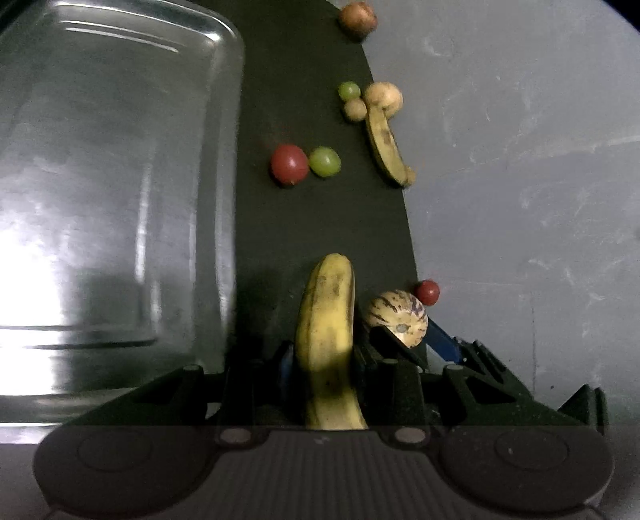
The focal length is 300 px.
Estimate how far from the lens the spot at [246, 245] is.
18.9 cm

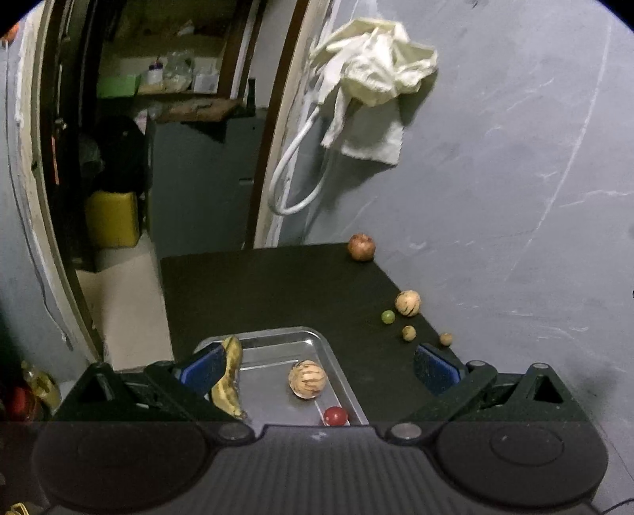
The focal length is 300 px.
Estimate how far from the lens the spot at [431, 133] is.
51.1 cm

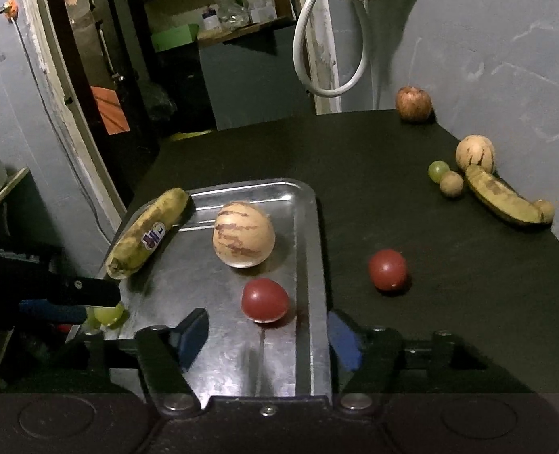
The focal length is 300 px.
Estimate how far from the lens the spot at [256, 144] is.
44.2 cm

